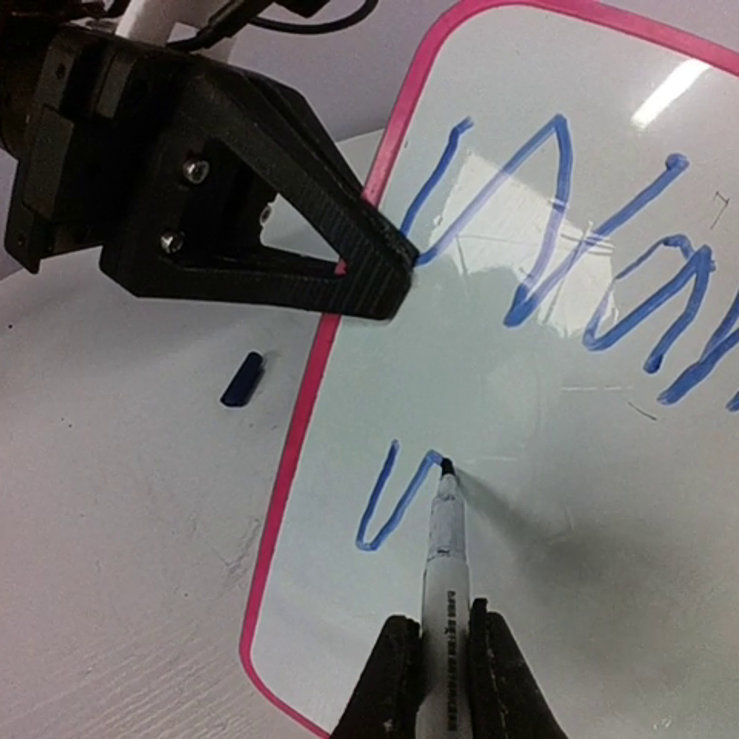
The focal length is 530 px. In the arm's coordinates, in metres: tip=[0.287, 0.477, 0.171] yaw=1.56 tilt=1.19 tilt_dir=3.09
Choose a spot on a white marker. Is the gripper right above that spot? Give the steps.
White marker: pixel (445, 556)
Going straight down, the gripper lands at: (452, 635)
Gap right in the image: about -0.001 m
Gap up in the image: about 0.018 m
Image right, in the arm's axes = (cos(yaw), sin(yaw)) = (cos(1.56), sin(1.56)) = (0.011, 1.000)
Image up, in the arm's axes = (-sin(yaw), cos(yaw)) = (-1.000, 0.011)
Move = gap right * image right + gap up * image up = -0.001 * (0.011, 1.000) + 0.018 * (-1.000, 0.011) = (-0.018, -0.001) m
New position = tip + move = (0.287, 0.477) + (-0.018, -0.001) = (0.269, 0.476) m
Distance to move = sqrt((-0.018)^2 + (-0.001)^2) = 0.018 m
Lined up (within 0.02 m)? 0.018 < 0.02, so yes
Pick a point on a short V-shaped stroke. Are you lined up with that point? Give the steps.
Short V-shaped stroke: pixel (374, 501)
Going straight down, the gripper lands at: (452, 635)
Gap right in the image: about -0.019 m
Gap up in the image: about 0.049 m
Image right, in the arm's axes = (cos(yaw), sin(yaw)) = (cos(1.56), sin(1.56)) = (0.011, 1.000)
Image up, in the arm's axes = (-sin(yaw), cos(yaw)) = (-1.000, 0.011)
Move = gap right * image right + gap up * image up = -0.019 * (0.011, 1.000) + 0.049 * (-1.000, 0.011) = (-0.049, -0.018) m
New position = tip + move = (0.287, 0.477) + (-0.049, -0.018) = (0.238, 0.459) m
Distance to move = sqrt((-0.049)^2 + (-0.018)^2) = 0.052 m
Lined up (within 0.02 m)? 0.052 >= 0.02, so no
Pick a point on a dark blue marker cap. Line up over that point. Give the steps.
Dark blue marker cap: pixel (240, 381)
Going straight down, the gripper lands at: (452, 635)
Gap right in the image: about -0.119 m
Gap up in the image: about 0.195 m
Image right, in the arm's axes = (cos(yaw), sin(yaw)) = (cos(1.56), sin(1.56)) = (0.011, 1.000)
Image up, in the arm's axes = (-sin(yaw), cos(yaw)) = (-1.000, 0.011)
Move = gap right * image right + gap up * image up = -0.119 * (0.011, 1.000) + 0.195 * (-1.000, 0.011) = (-0.196, -0.117) m
New position = tip + move = (0.287, 0.477) + (-0.196, -0.117) = (0.091, 0.360) m
Distance to move = sqrt((-0.196)^2 + (-0.117)^2) = 0.228 m
Lined up to begin with (within 0.02 m)? 0.228 >= 0.02, so no
